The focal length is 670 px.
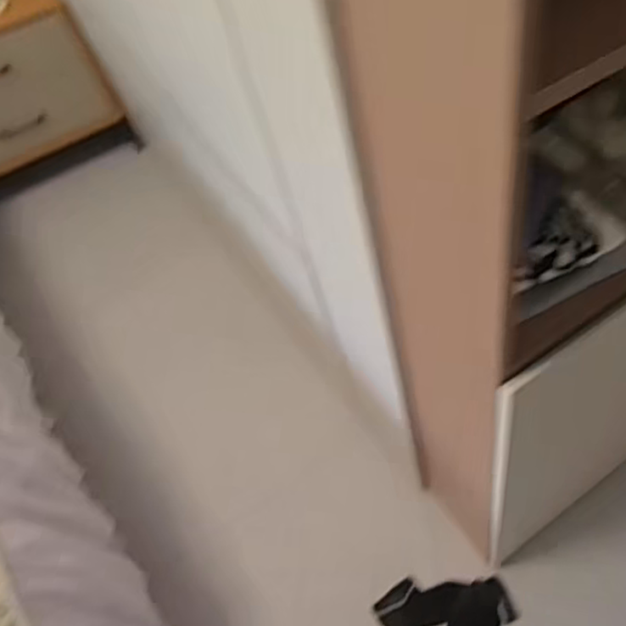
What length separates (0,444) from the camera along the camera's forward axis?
122.4 centimetres

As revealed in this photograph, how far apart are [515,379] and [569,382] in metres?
0.567

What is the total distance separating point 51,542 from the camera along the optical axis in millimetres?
1124

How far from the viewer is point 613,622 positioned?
1257 millimetres

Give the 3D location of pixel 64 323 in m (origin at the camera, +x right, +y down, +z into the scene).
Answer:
(-0.556, 0.037, 1.834)

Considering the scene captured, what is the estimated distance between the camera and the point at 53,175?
84.57 inches

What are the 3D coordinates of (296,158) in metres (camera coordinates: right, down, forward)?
(-0.006, -0.205, 0.961)

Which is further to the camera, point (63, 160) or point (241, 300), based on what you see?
point (63, 160)

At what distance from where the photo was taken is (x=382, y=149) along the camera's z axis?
2.250 feet

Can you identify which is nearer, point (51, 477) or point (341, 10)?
point (341, 10)

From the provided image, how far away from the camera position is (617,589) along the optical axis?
1.277 meters

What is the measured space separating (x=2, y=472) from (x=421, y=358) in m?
0.659

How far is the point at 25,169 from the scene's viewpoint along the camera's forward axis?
2.173 m

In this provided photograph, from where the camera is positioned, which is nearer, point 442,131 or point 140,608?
point 442,131

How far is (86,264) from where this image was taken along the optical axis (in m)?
1.884

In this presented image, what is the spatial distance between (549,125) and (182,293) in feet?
3.868

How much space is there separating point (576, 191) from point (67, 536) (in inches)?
37.46

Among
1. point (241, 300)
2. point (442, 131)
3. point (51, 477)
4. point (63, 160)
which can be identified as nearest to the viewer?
point (442, 131)

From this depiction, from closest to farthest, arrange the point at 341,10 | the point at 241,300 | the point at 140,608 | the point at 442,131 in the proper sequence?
the point at 341,10, the point at 442,131, the point at 140,608, the point at 241,300

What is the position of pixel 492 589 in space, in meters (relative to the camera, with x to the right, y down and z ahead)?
(0.375, 0.574, 1.306)

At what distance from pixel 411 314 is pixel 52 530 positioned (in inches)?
26.18

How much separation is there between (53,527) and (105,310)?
0.756 meters

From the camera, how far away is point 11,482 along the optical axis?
115.8 cm
